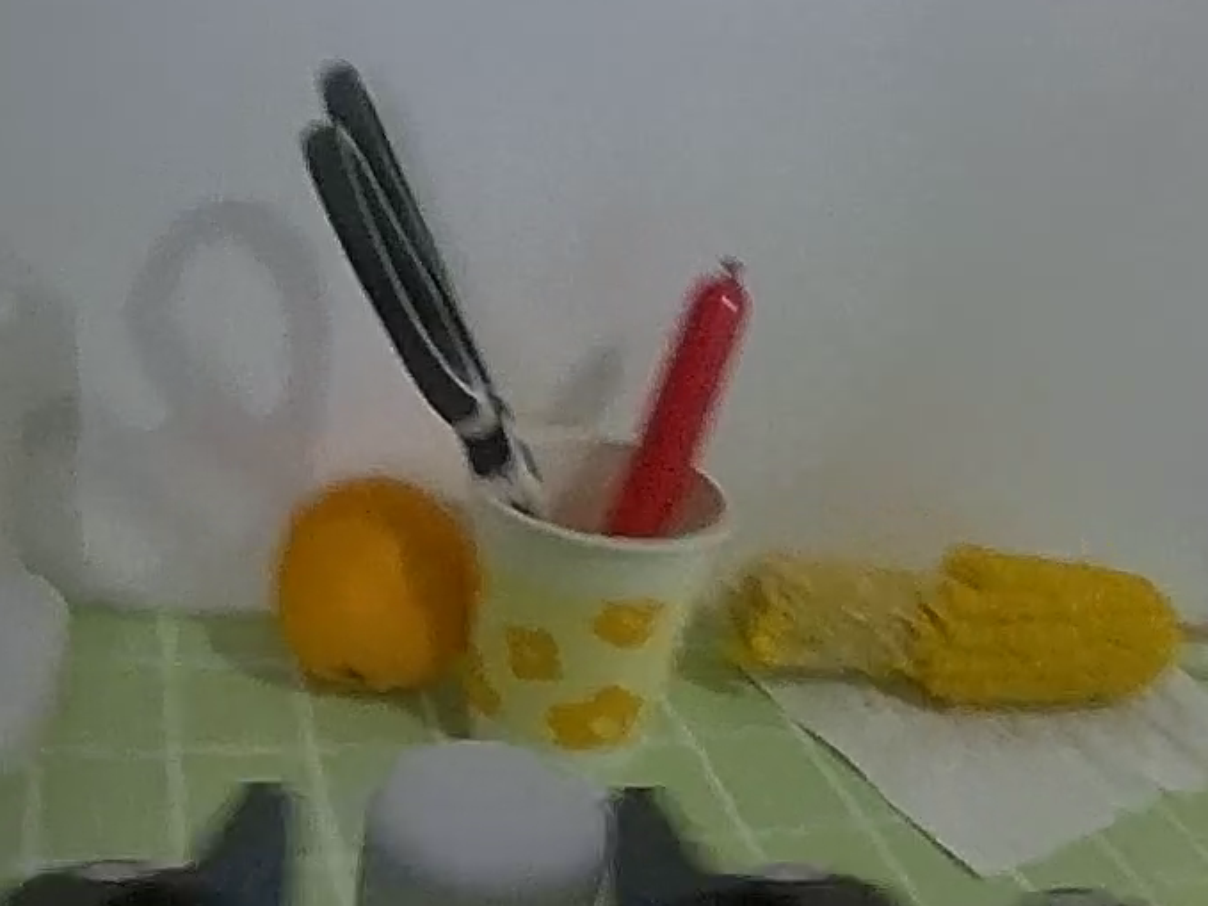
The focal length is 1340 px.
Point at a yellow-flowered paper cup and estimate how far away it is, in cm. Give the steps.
Position in the image: (575, 625)
Endpoints: (481, 590), (696, 605)
Apparent size = sqrt((696 - 481)^2 + (605 - 590)^2) = 216 px
Real size ≈ 5.7 cm
Distance = focal length * real size / apparent size = 1340 * 5.7 / 216 = 35.4 cm
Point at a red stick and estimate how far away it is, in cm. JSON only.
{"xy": [714, 321], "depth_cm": 37.1}
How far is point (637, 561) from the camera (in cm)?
33.2
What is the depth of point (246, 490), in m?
0.406
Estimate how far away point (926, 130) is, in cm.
40.0
